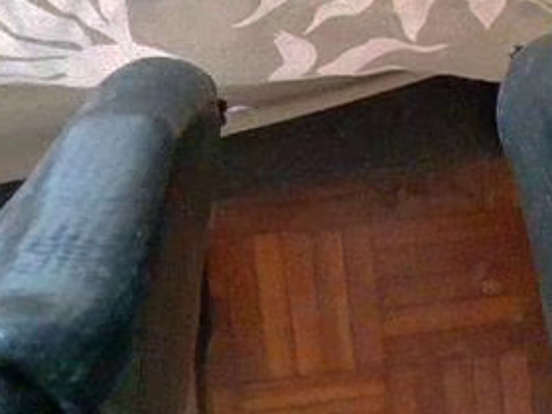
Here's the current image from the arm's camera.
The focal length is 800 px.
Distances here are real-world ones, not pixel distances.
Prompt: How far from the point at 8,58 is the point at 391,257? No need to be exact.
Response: About 21 inches.

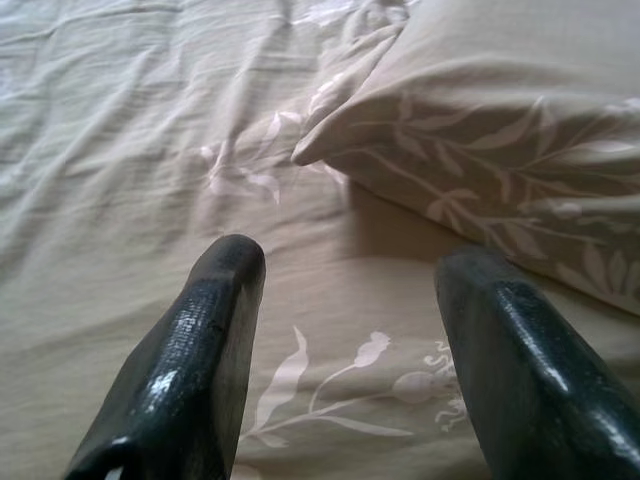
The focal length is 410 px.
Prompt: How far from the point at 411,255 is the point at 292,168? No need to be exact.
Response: About 5 inches.

